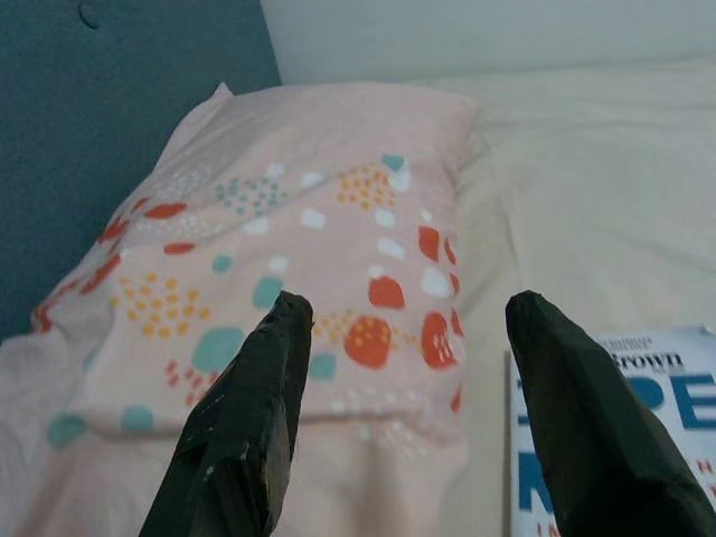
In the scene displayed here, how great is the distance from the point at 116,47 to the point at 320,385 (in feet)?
1.451

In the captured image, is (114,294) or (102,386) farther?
(114,294)

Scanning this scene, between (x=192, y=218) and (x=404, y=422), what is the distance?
211 mm

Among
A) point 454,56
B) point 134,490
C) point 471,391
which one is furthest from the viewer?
point 454,56

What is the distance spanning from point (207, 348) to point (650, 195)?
1.638 feet

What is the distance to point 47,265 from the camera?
1.278ft

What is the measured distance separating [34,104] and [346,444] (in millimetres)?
384

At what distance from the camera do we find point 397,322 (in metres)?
0.283

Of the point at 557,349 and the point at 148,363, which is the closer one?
the point at 557,349

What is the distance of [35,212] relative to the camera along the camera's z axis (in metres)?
0.381

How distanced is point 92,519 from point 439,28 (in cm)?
86.1

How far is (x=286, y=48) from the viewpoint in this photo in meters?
0.870

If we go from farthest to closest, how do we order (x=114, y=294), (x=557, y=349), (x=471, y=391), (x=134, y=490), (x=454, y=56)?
(x=454, y=56) → (x=471, y=391) → (x=114, y=294) → (x=134, y=490) → (x=557, y=349)

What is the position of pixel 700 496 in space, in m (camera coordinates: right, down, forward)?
(0.043, 0.029, 0.058)

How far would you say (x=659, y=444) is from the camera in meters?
0.062

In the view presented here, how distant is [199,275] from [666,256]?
42.2 centimetres

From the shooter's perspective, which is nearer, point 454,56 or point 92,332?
point 92,332

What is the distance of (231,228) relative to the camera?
0.324 meters

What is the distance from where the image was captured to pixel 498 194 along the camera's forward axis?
55.7 cm

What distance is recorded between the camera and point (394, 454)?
0.226 m

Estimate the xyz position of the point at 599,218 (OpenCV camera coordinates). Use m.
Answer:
(0.258, -0.053, 0.492)

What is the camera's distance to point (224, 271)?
294mm

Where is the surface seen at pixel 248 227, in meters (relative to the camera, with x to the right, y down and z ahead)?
(-0.080, -0.028, 0.326)
